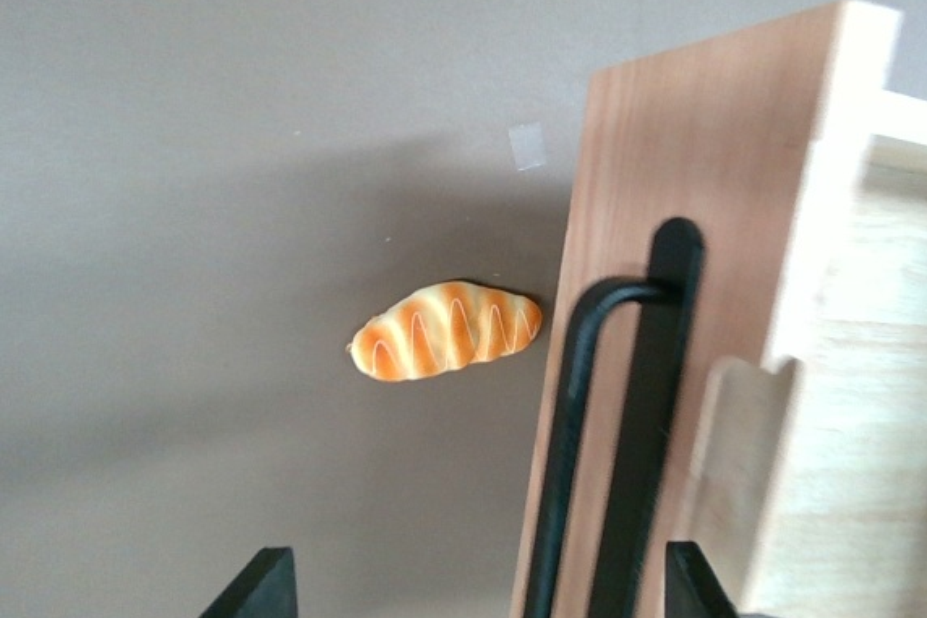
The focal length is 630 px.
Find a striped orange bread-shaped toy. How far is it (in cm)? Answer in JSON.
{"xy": [446, 333], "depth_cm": 41.9}
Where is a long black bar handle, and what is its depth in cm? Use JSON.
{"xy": [568, 463], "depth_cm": 21.0}
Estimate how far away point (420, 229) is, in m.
0.436
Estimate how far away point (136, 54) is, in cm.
36.1
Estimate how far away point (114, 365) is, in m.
0.394
